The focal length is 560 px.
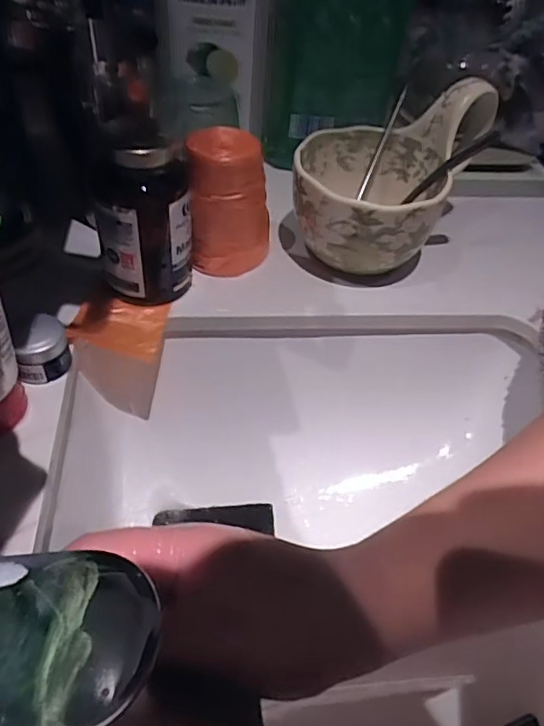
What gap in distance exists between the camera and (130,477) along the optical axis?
43.3 cm

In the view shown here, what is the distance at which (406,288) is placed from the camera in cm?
43.7

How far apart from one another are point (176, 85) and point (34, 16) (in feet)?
0.391

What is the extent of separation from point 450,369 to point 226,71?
308 mm

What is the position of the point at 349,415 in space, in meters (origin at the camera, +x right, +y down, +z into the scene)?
(0.063, 0.043, 0.449)

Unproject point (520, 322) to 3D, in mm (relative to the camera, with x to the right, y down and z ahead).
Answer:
(188, -31, 423)

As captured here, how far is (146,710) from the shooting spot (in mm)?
197

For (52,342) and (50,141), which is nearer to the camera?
(52,342)

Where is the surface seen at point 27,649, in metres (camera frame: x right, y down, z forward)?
(-0.059, 0.070, 0.136)

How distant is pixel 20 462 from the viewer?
12.03 inches

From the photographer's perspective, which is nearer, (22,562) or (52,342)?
(22,562)

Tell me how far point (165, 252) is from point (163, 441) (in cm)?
14.9

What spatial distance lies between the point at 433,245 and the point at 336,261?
10.8cm

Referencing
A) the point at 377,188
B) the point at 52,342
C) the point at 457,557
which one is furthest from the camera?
the point at 377,188

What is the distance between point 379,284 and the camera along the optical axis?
1.425 ft

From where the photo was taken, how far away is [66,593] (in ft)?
0.474

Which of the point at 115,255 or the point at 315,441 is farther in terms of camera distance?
the point at 315,441

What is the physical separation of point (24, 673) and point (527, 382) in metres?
0.405

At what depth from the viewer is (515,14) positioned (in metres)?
0.471

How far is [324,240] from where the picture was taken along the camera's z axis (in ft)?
1.320

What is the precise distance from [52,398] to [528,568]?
0.900 feet

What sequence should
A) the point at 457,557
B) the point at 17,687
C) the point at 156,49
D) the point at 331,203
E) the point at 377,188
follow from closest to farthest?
the point at 17,687
the point at 457,557
the point at 331,203
the point at 156,49
the point at 377,188

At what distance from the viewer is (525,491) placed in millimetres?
264
